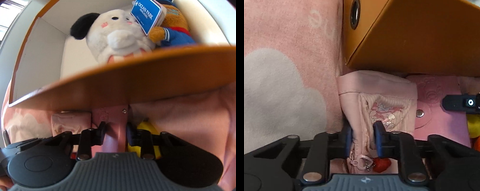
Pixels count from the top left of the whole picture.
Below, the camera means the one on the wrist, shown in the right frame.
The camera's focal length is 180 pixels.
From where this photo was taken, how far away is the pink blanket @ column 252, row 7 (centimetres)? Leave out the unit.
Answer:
9.8
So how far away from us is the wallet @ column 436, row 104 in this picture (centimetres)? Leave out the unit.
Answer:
18.6
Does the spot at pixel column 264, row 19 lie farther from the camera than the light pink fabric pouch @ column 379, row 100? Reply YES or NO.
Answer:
NO
